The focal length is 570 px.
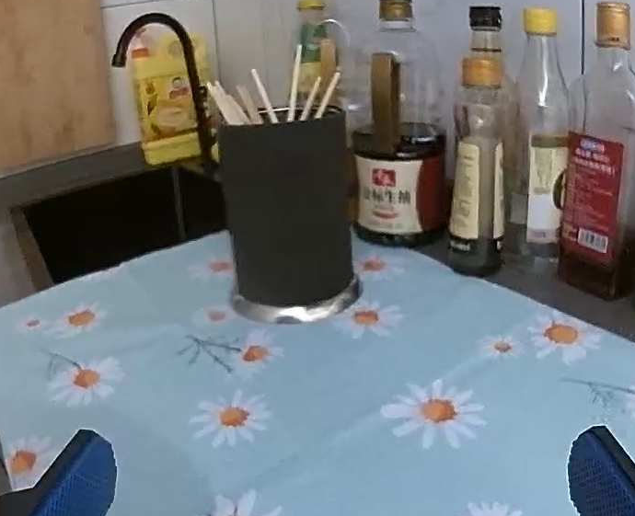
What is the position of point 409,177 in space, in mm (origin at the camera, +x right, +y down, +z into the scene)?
(91, -80, 560)

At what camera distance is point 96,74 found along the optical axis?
0.941 metres

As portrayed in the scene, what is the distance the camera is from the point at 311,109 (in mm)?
495

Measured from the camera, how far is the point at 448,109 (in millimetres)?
613

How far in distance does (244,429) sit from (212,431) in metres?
0.021

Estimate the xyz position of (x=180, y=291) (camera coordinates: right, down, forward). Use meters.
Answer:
(-0.131, 0.031, 0.534)

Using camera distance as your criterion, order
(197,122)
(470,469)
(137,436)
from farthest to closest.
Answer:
(197,122) > (137,436) > (470,469)

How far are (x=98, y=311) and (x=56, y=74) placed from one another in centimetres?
60.1

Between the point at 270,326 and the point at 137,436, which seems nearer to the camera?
the point at 137,436

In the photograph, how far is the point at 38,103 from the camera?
0.894 metres

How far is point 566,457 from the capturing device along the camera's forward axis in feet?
0.973

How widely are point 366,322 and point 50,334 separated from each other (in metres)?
0.284

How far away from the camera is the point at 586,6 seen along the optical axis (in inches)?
17.53

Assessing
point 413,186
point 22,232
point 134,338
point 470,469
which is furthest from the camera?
point 22,232

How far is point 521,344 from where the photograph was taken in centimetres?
40.9

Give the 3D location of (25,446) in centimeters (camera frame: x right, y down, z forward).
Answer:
(-20.0, 12.7, 33.5)

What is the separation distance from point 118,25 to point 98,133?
0.689ft

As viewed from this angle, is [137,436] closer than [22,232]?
Yes

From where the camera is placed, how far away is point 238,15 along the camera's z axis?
38.45 inches

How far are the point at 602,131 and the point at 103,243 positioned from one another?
840 mm

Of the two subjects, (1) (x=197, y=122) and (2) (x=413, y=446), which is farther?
(1) (x=197, y=122)

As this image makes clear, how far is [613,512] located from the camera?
84mm

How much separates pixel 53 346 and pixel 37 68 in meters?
0.643
